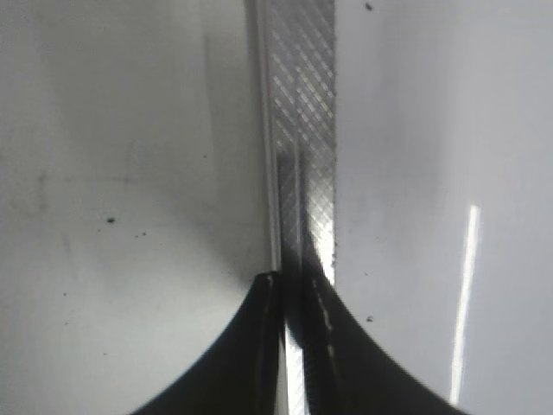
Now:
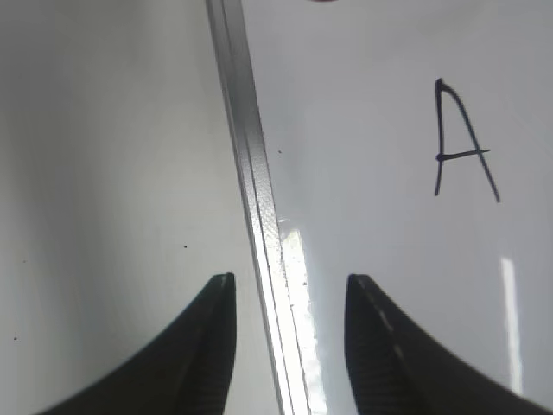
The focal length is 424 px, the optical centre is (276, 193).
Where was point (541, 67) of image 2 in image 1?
out of view
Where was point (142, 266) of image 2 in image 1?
[16, 243]
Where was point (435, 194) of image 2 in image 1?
out of view
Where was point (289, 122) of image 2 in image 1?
out of view
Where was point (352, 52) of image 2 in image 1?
out of view
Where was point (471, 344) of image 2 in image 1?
out of view
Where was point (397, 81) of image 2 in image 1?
out of view
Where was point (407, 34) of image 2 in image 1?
out of view
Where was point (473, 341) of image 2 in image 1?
out of view
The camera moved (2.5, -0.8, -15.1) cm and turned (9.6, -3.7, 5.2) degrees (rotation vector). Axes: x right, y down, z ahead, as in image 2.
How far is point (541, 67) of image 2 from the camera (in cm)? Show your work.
Same point in image 1: out of view, so can't triangulate
Estimated depth: about 27.4 cm
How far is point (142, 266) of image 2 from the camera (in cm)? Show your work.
Same point in image 1: (16, 243)
Lens distortion: small
Without the rotation = (16, 243) rotated by (-9.6, 3.7, -5.2) degrees = (52, 336)
Shift in x = 52 - 142 = -90 px
Pixels from centre = 52 - 276 = -224 px
Depth = (focal length * move right - pixels from centre * move ahead) / shift = (424 * 2.5 - (-224) * (-15.1)) / (-90) = (1060 - 3382.4) / (-90) = -2322.4 / (-90) = 25.8 cm
